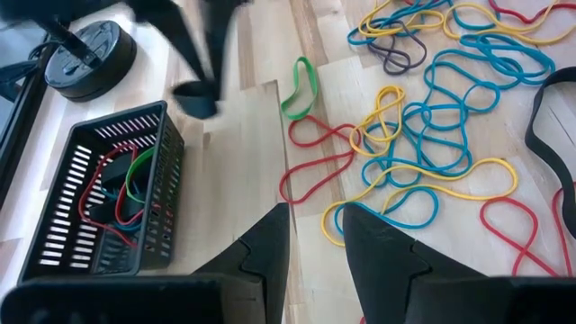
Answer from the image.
Prompt: the bin at (100, 193) less than 200 mm from the end effector fingertips
Response: No.

